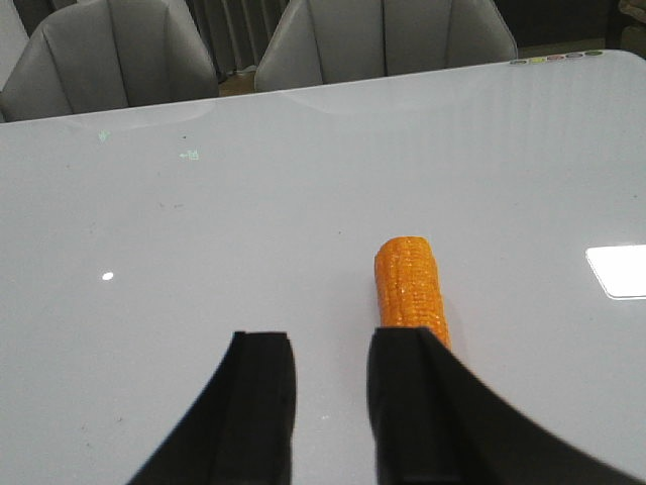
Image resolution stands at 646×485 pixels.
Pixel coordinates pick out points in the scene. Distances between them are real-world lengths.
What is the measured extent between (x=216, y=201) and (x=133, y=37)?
764 mm

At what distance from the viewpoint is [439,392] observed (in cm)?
8.7

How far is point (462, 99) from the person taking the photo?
0.69m

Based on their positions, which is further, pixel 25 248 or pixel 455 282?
pixel 25 248

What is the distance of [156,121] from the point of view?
0.80 m

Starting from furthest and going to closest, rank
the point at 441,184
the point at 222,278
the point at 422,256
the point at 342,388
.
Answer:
the point at 441,184 > the point at 222,278 > the point at 422,256 > the point at 342,388

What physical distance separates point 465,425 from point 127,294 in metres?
0.39

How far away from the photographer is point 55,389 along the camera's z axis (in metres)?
0.34

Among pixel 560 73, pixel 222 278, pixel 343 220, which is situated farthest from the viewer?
pixel 560 73

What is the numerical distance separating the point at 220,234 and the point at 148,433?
0.21 metres

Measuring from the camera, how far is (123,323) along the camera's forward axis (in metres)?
0.39

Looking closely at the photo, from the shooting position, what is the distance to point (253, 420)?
0.265 ft

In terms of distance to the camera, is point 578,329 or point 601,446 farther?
point 578,329

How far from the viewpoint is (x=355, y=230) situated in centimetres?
45.2

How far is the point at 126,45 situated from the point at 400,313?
3.514 feet

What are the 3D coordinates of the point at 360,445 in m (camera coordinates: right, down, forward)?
(0.023, 0.117, 0.274)

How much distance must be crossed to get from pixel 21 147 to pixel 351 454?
0.75m

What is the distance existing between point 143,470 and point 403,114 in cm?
65.1

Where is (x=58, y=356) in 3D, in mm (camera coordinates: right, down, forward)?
(-192, 92, 368)

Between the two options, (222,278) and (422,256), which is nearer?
(422,256)

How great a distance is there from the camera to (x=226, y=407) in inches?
3.31

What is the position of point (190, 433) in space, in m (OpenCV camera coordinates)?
(-0.020, 0.032, 0.078)

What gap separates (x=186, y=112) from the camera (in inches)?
32.05
